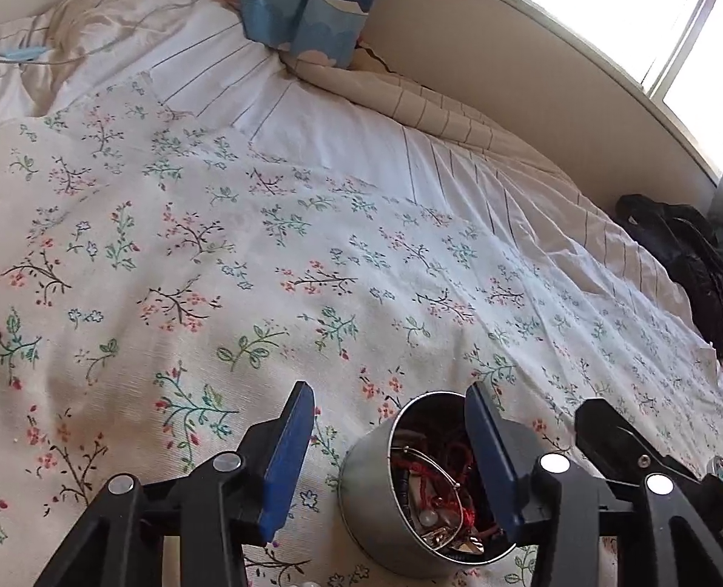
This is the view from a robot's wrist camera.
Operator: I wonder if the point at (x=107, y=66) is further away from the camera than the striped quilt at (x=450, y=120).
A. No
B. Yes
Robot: A
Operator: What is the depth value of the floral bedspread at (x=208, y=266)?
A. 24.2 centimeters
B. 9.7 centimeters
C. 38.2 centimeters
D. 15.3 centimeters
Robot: A
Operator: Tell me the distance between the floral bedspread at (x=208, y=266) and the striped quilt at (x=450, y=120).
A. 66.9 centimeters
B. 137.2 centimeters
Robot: A
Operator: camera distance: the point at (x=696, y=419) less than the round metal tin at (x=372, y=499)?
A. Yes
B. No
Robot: B
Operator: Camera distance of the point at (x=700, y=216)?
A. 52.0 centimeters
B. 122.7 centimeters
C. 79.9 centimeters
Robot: C
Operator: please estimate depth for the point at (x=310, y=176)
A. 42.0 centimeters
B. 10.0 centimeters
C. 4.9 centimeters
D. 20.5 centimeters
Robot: A
